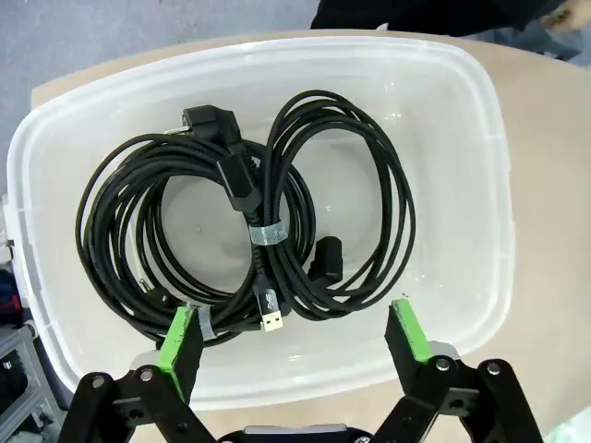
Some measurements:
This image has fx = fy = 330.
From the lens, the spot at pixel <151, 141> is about 20.3 centimetres away.
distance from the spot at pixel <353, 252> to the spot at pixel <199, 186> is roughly 14.9 centimetres
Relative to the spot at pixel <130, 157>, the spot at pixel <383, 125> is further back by 8.0 centimetres.
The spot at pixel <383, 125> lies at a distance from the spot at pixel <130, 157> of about 21.1 centimetres.
